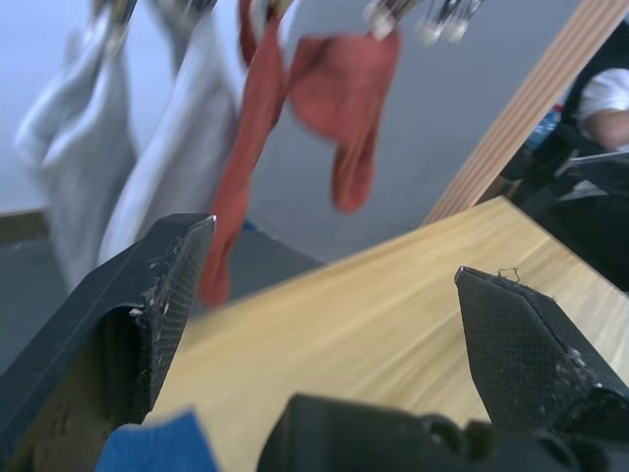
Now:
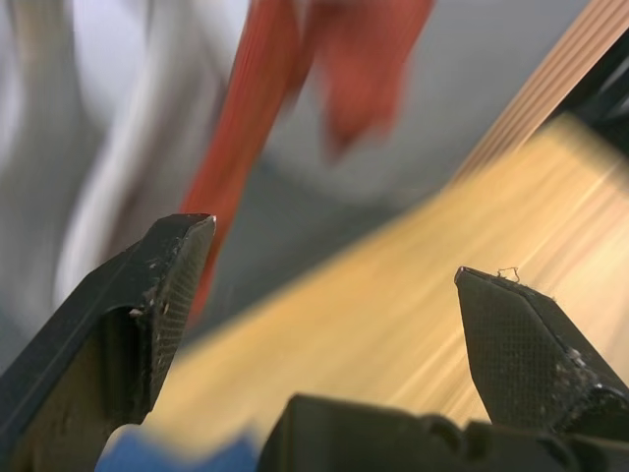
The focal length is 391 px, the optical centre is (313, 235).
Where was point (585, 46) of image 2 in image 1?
[521, 121]
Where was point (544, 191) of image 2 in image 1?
[494, 242]
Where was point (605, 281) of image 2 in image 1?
hidden
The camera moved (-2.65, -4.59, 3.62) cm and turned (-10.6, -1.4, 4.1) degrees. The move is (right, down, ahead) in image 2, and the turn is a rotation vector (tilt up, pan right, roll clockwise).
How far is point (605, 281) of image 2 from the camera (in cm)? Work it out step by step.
Same point in image 1: hidden, so can't triangulate
Depth by eye ≈ 36.0 cm
